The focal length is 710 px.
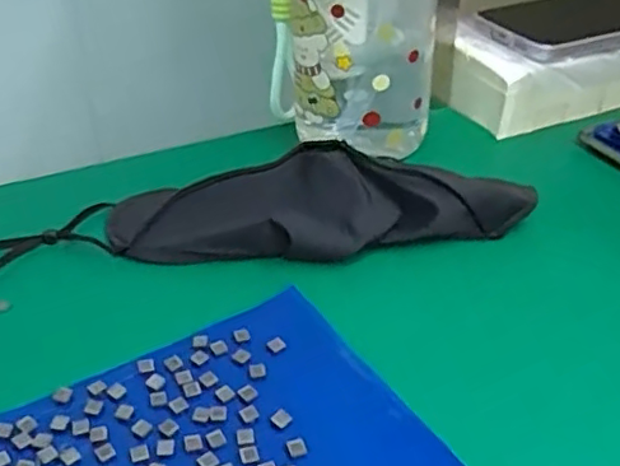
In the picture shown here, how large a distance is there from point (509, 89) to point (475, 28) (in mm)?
63

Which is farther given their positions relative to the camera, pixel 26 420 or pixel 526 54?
pixel 526 54

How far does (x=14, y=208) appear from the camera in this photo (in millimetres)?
408

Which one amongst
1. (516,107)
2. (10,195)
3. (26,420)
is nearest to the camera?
(26,420)

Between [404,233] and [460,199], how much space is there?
0.104 feet

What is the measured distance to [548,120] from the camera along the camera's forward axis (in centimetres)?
47.0

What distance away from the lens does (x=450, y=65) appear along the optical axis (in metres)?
0.482

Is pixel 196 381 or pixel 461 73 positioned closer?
pixel 196 381

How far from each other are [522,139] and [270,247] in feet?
0.671

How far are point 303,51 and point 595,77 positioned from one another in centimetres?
19.5

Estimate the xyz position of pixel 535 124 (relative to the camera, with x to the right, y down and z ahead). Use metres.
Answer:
(0.144, -0.070, 0.468)

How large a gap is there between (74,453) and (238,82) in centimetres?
69.0

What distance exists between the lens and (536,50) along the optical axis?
450 mm

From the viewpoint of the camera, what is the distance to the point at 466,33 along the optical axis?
1.561ft

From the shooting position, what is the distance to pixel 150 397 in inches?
10.89

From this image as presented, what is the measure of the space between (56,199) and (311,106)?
6.54 inches

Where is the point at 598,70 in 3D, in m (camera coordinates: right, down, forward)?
(0.182, -0.103, 0.464)

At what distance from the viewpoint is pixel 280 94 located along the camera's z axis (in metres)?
0.461

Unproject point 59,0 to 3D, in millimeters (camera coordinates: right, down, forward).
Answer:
(-275, -255, 752)

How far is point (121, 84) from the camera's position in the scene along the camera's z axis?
0.852m

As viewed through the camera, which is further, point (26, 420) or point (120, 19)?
point (120, 19)

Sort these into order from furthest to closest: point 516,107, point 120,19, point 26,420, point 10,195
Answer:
1. point 120,19
2. point 516,107
3. point 10,195
4. point 26,420

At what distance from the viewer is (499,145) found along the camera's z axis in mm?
457
